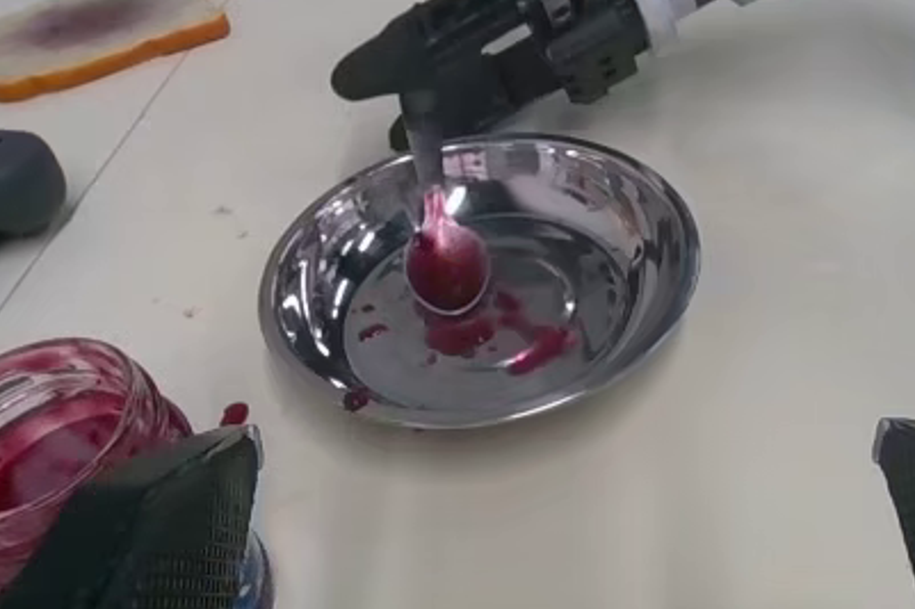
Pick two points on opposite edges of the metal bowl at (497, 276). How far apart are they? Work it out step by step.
Actual span: about 13.9 cm
Edges: (266, 334), (693, 228)
Span in pixels = sqrt((693 - 266)^2 + (334 - 228)^2) = 440 px
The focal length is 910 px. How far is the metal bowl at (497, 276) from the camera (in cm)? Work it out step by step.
Depth = focal length * actual span / span in pixels = 910 * 13.9 / 440 = 28.7 cm
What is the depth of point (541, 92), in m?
0.357
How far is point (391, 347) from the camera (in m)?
0.300
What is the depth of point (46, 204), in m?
0.381
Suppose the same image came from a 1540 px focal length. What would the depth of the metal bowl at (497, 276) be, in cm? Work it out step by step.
Depth = focal length * actual span / span in pixels = 1540 * 13.9 / 440 = 48.6 cm
